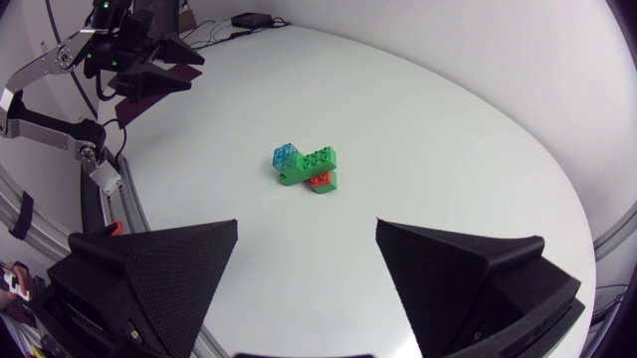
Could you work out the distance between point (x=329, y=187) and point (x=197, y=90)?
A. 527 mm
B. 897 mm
A
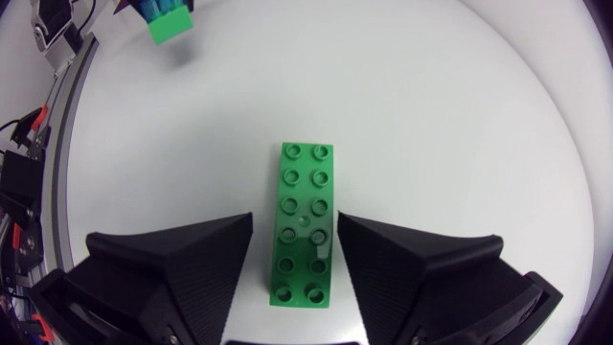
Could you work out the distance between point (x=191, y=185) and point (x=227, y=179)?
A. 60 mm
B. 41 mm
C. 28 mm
C
